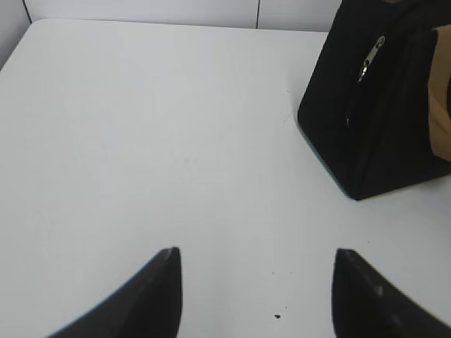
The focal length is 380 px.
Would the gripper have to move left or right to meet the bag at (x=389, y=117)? right
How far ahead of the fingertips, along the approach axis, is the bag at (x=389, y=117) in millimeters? 255 millimeters
